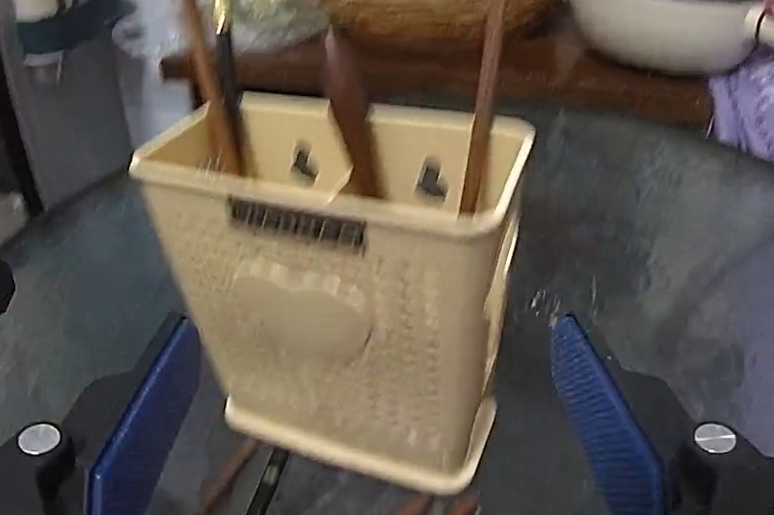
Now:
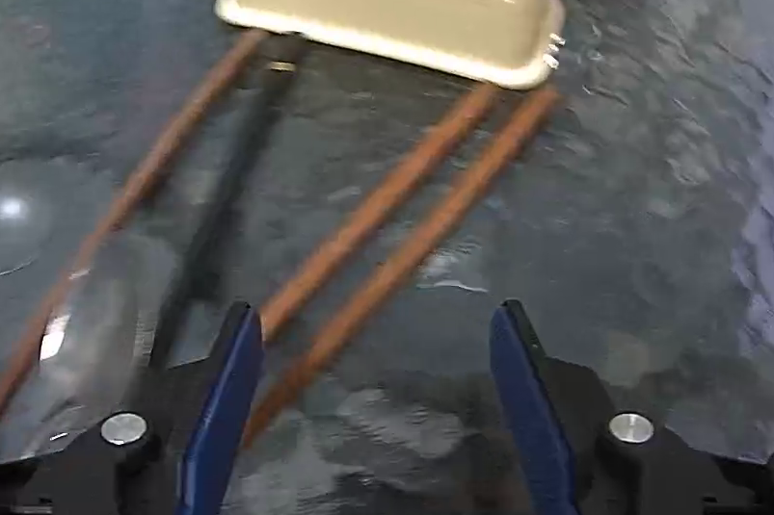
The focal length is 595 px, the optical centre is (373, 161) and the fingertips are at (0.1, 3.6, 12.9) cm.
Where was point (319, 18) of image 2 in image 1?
[297, 431]
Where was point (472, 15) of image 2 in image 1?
[410, 445]
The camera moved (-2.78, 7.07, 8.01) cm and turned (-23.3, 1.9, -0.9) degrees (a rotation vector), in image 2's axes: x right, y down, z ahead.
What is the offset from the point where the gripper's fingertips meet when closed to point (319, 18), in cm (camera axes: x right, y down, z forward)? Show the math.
In image 1: (297, 431)
Lens distortion: too large to triangulate
Depth ≈ 22.2 cm
Right of the camera = (x - centre x) × depth / focal length = (319 - 373) × 22.2 / 595 = -2.0 cm
Down from the camera = (y - centre y) × depth / focal length = (18 - 161) × 22.2 / 595 = -5.3 cm
From the fingertips = (right, down, depth) - fingertips = (-2.0, -5.3, 22.2) - (0.1, 3.6, 12.9) = (-2.1, -8.9, 9.3) cm
Between the fingers? no
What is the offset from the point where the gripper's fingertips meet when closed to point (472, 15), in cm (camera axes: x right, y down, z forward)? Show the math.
In image 1: (410, 445)
Lens distortion: too large to triangulate
Depth ≈ 19.4 cm
Right of the camera ≈ 3.3 cm
Down from the camera ≈ -4.9 cm
From the fingertips = (right, down, depth) - fingertips = (3.3, -4.9, 19.4) - (0.1, 3.6, 12.9) = (3.2, -8.5, 6.5) cm
Between the fingers? no
